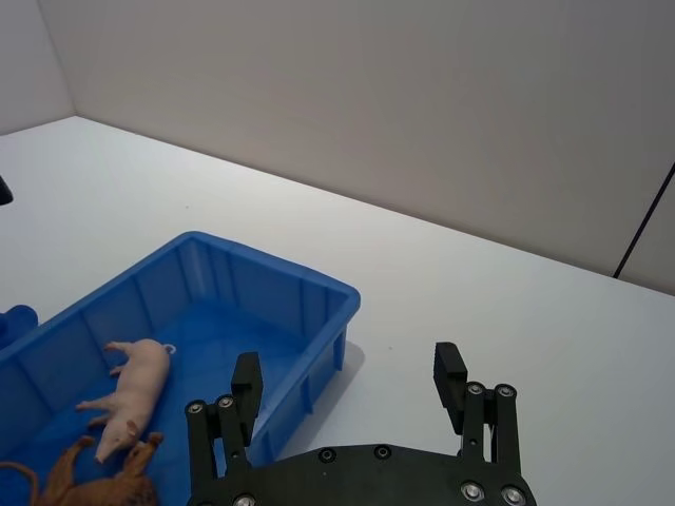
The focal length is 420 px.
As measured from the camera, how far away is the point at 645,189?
1.317 feet

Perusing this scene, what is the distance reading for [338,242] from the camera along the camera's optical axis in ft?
1.621

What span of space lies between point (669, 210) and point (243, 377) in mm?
443

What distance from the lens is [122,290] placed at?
12.57 inches

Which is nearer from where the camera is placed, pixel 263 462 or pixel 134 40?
pixel 263 462

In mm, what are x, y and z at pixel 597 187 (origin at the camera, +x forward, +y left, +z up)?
(424, -269, 68)

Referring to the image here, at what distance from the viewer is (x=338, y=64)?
0.502 metres

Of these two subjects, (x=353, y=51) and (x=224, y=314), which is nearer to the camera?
(x=224, y=314)

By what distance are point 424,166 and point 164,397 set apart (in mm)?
380

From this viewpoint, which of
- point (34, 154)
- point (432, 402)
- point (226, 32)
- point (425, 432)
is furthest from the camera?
point (34, 154)

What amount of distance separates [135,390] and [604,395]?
0.357 m

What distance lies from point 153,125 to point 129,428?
2.012ft

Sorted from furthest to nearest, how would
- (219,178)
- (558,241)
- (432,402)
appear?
(219,178), (558,241), (432,402)

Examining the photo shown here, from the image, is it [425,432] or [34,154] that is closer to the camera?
[425,432]

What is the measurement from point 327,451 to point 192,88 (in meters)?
0.654

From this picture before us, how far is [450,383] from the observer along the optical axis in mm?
156

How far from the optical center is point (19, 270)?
44.4 centimetres

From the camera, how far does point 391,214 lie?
1.799ft

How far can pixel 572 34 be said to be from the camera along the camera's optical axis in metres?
0.371

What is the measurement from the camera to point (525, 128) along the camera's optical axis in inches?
16.93

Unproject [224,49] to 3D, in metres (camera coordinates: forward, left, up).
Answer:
(0.576, 0.156, 0.286)

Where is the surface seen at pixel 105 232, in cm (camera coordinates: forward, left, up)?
(50.6, 28.2, 2.6)

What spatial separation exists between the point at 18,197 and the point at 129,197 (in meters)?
0.153
